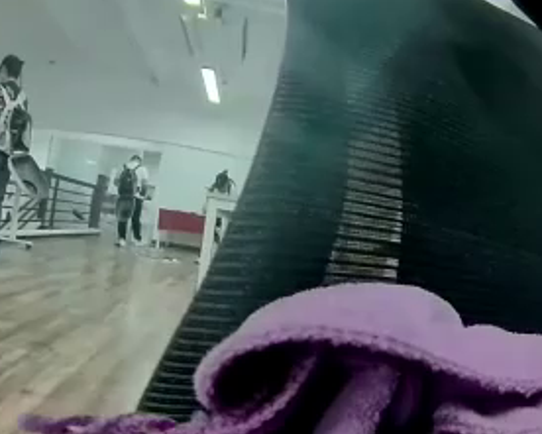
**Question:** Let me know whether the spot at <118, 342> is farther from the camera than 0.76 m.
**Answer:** Yes

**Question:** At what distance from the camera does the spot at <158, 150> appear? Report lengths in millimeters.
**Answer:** 5157 mm.

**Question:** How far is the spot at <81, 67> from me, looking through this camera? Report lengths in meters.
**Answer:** Approximately 4.423 m.

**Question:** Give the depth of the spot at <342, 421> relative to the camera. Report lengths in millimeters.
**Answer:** About 74 mm.

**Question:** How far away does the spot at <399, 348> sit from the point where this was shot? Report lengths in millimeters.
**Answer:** About 75 mm from the camera.

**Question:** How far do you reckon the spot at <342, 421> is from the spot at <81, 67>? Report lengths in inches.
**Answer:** My estimate is 233.1 in.

